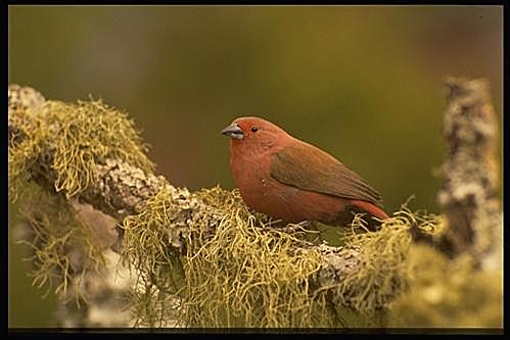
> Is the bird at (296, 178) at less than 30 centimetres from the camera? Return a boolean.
false
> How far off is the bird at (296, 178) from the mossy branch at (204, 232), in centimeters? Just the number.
6.1
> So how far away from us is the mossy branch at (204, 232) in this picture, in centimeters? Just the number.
70.2
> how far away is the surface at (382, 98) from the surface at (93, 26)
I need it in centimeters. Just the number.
24.0
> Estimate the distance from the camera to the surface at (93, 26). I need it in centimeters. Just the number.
106.1
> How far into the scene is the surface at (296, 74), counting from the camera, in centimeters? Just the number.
104.9
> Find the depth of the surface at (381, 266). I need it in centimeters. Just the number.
63.2
